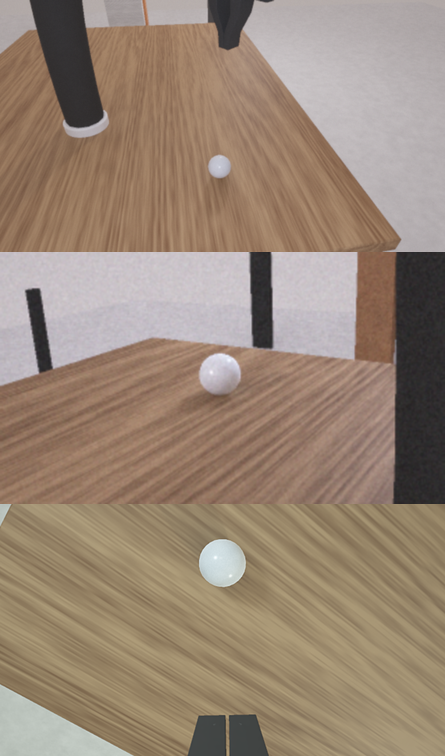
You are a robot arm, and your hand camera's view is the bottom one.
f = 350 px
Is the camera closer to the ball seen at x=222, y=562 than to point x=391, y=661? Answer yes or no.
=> yes
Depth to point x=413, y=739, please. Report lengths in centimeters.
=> 39.6 cm
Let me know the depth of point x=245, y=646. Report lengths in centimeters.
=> 34.9 cm
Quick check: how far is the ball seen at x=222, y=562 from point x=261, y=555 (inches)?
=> 2.1 in
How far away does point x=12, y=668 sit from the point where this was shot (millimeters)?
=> 354 mm
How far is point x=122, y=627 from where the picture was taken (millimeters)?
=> 340 mm
